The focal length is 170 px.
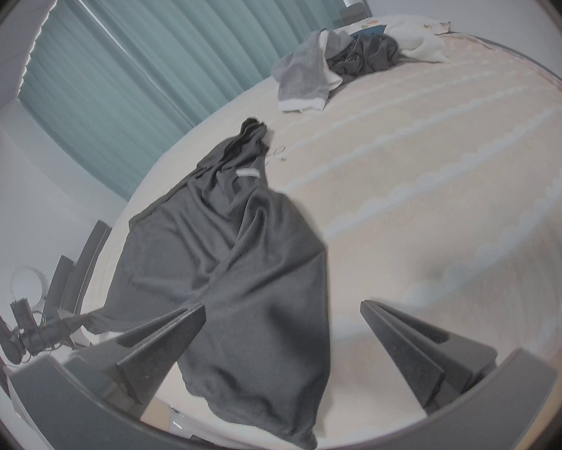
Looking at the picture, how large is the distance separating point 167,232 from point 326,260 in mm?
298

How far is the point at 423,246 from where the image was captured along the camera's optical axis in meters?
0.096

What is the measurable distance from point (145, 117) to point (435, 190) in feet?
6.809

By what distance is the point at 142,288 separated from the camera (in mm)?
240

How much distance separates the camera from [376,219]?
0.409ft

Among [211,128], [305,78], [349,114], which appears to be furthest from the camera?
[211,128]

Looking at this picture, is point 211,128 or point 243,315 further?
point 211,128

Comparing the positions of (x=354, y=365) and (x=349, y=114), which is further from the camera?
(x=349, y=114)

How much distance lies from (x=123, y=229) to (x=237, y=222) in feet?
2.531

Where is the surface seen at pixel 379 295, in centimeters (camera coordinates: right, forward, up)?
(6.3, 9.7, -4.6)

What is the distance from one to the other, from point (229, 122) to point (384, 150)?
1.861ft

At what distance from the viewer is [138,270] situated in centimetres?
28.0

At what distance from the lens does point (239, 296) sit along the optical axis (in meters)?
0.139

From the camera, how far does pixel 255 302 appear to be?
0.127 metres

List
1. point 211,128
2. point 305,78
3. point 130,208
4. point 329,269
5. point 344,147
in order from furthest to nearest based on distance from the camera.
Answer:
point 130,208 > point 211,128 > point 305,78 > point 344,147 > point 329,269

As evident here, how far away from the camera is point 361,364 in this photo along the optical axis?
0.080m

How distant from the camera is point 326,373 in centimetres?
8.2

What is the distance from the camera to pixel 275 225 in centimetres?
15.0

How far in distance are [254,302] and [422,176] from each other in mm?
178

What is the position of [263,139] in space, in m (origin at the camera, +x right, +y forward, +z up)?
(-0.034, 0.304, 0.163)

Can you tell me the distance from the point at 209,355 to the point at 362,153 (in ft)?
0.821

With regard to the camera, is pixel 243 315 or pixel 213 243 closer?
pixel 243 315

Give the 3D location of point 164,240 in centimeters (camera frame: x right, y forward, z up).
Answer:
(-21.5, 27.6, -3.0)
